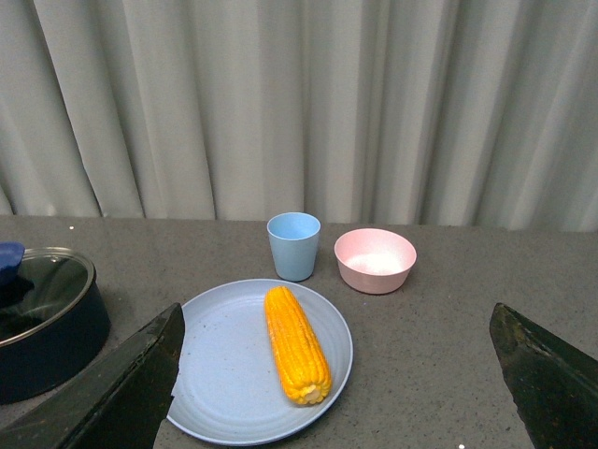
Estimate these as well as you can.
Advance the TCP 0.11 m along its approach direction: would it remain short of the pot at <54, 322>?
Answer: yes
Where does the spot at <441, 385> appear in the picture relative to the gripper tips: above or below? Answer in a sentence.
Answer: The spot at <441, 385> appears below the gripper tips in the picture.
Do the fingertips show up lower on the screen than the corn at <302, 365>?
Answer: No.
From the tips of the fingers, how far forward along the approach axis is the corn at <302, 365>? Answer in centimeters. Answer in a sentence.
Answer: Counting only the direction the gripper points, the corn at <302, 365> is ahead of the jaw tips by 17.6 cm.
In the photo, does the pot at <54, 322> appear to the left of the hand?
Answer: yes
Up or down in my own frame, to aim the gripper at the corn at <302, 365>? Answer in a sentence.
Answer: In the tool frame, the vertical direction toward the corn at <302, 365> is down.
